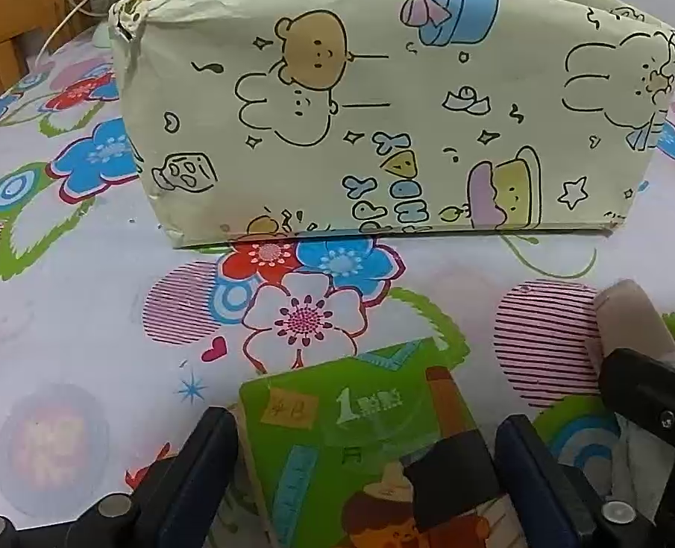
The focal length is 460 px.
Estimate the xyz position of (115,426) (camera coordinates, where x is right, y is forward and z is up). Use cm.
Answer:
(-6.9, 12.4, -4.6)

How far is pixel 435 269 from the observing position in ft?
0.550

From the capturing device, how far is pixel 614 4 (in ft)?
0.484

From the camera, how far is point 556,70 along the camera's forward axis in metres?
0.124

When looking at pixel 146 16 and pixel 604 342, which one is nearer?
pixel 146 16

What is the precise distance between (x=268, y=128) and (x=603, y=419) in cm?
13.9

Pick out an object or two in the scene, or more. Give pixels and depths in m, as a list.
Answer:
- pale yellow cartoon-print fabric bin (395,104): 0.133 m
- green tissue pack (395,492): 0.090 m
- flowered bedsheet (7,343): 0.145 m

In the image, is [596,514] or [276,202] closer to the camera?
[596,514]

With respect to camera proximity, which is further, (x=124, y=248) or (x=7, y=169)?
(x=7, y=169)

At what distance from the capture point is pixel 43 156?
0.245 m

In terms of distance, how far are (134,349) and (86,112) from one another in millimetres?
233

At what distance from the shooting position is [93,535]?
6.2cm

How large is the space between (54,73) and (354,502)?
19.12 inches

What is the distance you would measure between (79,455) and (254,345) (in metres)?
0.068

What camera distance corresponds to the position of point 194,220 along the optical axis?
16.2 cm

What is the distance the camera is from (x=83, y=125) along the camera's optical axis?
27.1 cm

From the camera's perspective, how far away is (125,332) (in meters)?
0.150

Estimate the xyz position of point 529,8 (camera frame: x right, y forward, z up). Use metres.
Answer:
(0.055, 0.110, 0.079)
